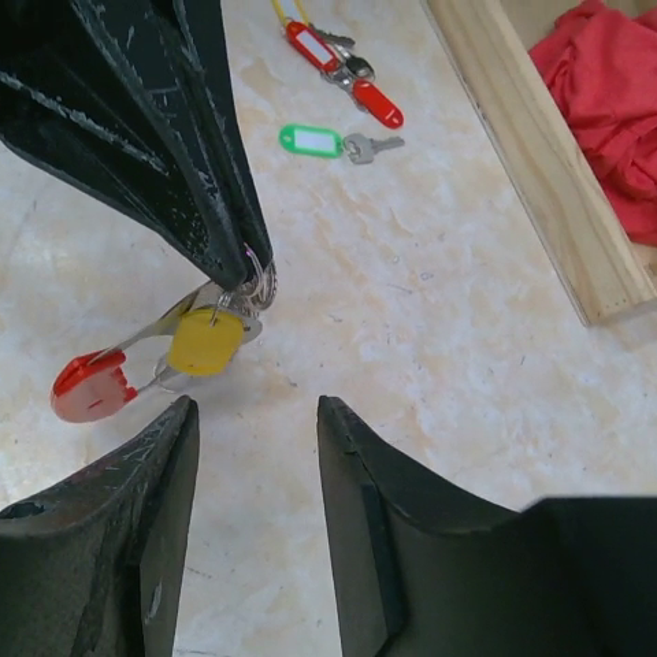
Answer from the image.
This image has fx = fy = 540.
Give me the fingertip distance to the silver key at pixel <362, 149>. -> Approximately 30.1 centimeters.
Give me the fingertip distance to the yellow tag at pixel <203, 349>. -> Approximately 3.5 centimeters.
